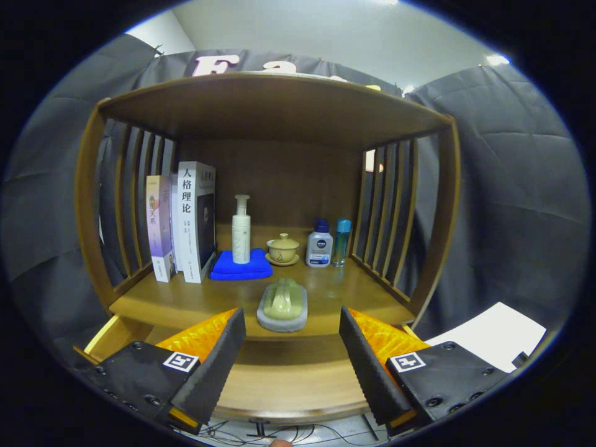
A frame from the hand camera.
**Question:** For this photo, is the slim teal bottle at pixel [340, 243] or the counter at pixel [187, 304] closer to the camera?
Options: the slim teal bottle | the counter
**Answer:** the counter

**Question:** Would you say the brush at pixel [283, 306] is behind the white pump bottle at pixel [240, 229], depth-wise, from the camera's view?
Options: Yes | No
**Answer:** No

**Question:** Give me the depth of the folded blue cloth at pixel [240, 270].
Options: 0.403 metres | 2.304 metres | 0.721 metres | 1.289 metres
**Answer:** 0.403 metres

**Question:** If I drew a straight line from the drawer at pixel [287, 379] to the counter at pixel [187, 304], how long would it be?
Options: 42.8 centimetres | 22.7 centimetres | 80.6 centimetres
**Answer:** 22.7 centimetres

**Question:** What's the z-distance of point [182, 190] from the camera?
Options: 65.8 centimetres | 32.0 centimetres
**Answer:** 32.0 centimetres

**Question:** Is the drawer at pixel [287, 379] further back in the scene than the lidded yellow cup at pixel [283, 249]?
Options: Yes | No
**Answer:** No

